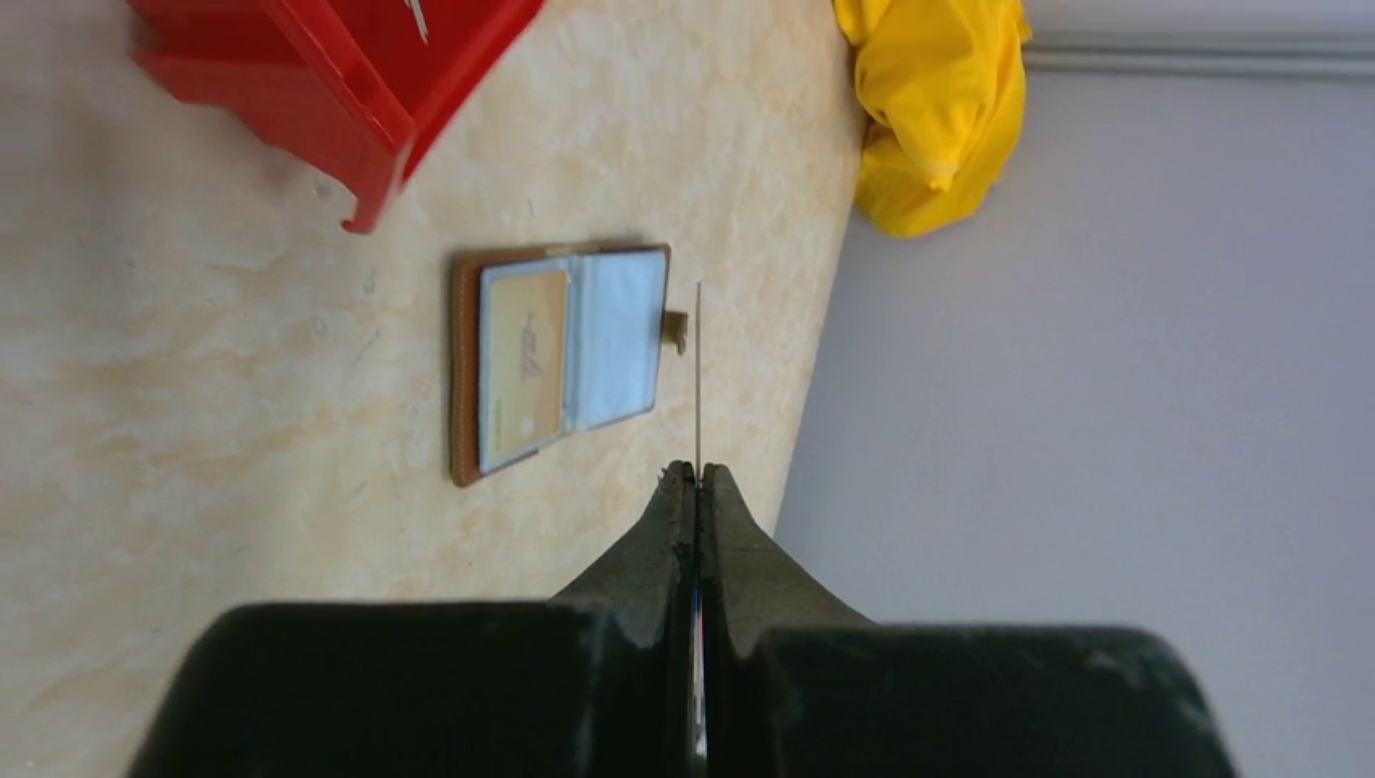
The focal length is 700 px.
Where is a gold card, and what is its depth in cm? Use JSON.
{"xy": [527, 299], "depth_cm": 32.0}
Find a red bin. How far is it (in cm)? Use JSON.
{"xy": [346, 76], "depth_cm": 14.8}
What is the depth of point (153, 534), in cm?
20.7
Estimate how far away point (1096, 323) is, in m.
0.749
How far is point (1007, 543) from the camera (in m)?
0.777
